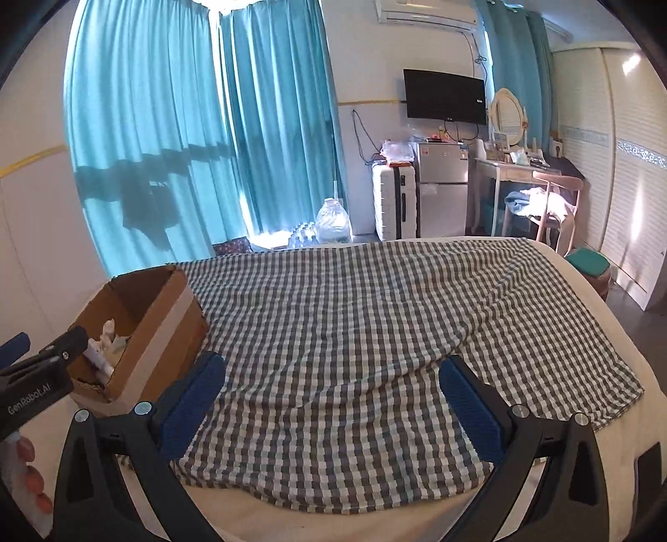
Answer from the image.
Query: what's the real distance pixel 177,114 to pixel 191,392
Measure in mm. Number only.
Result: 1689
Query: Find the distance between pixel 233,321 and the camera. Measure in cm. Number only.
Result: 48.5
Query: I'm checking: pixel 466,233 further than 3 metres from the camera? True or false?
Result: False
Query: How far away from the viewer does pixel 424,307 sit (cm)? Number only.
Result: 45.0
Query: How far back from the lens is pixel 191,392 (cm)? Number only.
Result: 7.5
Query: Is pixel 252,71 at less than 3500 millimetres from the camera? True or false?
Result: True
